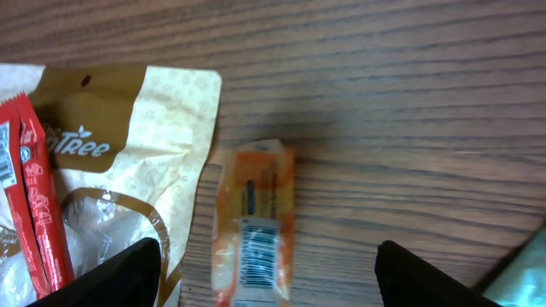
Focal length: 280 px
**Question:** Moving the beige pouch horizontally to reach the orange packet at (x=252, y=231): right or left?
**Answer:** right

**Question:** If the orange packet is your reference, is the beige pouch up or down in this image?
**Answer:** up

